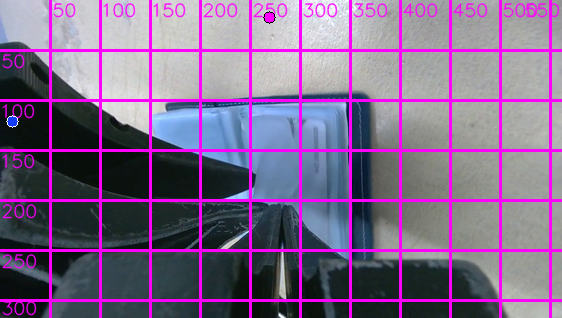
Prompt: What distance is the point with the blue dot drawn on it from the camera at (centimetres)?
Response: 9.1 cm

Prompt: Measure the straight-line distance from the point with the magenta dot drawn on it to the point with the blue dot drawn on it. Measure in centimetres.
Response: 11.7 cm

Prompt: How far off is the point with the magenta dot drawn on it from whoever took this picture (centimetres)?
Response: 15.0 cm

